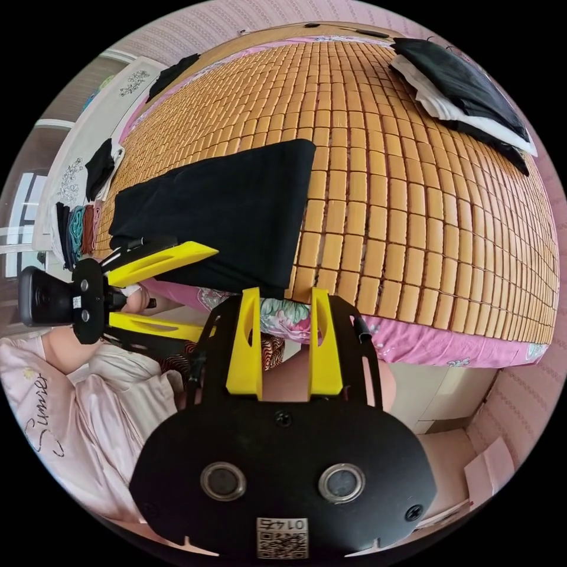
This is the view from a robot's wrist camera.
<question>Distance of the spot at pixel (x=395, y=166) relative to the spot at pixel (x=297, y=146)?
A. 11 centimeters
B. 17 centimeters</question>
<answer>A</answer>
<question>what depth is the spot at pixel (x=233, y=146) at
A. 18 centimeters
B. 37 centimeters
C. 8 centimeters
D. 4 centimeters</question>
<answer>A</answer>
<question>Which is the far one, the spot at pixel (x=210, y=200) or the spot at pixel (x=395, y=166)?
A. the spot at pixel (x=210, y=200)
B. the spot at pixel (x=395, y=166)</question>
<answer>A</answer>
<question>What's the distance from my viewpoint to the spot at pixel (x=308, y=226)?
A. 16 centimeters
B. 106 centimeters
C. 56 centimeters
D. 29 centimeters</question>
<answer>A</answer>
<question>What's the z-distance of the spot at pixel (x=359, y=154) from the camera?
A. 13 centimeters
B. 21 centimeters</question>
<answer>A</answer>
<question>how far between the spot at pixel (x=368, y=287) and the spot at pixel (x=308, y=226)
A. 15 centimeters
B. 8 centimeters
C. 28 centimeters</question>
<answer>B</answer>
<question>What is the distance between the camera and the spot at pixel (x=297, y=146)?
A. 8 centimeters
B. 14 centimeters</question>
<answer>B</answer>
